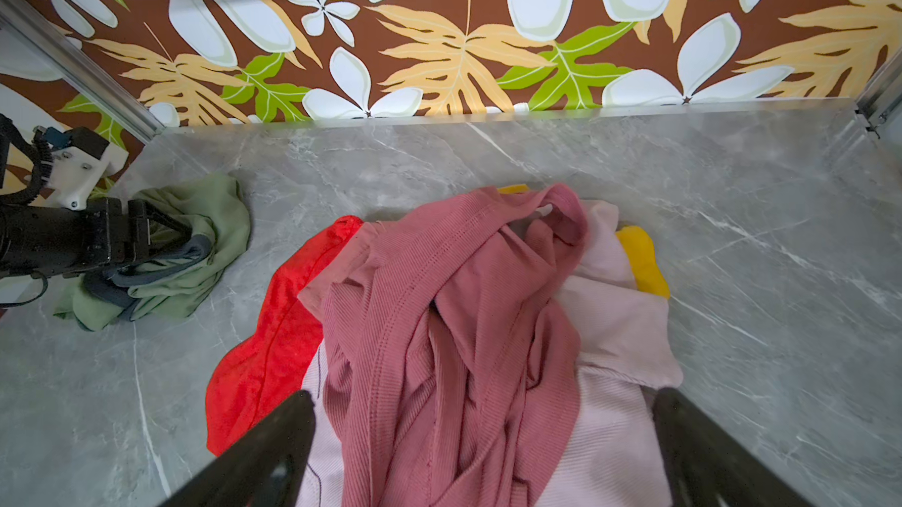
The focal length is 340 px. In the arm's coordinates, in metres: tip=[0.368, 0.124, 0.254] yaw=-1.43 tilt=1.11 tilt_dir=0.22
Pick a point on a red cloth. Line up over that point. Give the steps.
Red cloth: at (257, 376)
Spot straight below the gripper: (517, 447)
Error right in the picture ~ -0.225 m
Error up in the picture ~ 0.056 m
Picture right, in the arm's axes = (cos(yaw), sin(yaw)) = (cos(-1.43), sin(-1.43)) = (0.140, -0.990)
Picture up, in the arm's axes = (-sin(yaw), cos(yaw)) = (0.990, 0.140)
Move = error right * picture right + error up * picture up = -0.225 * (0.140, -0.990) + 0.056 * (0.990, 0.140) = (0.024, 0.231) m
Target = tip + move = (0.368, 0.124) + (0.024, 0.231) = (0.392, 0.355) m
Length of the move = sqrt(0.024**2 + 0.231**2) = 0.232 m
Lined up to begin with (within 0.02 m)? 0.232 >= 0.02, so no
